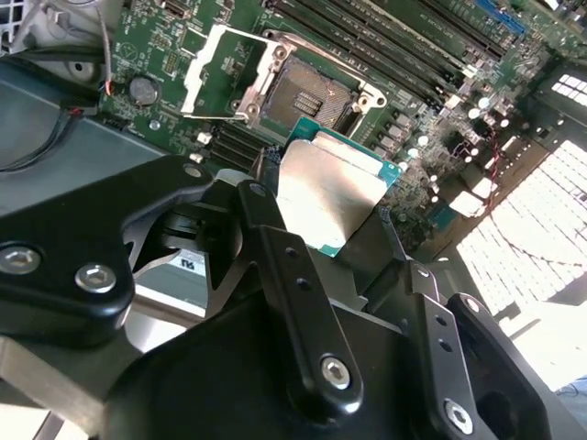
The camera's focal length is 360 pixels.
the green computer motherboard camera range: 10.6 inches
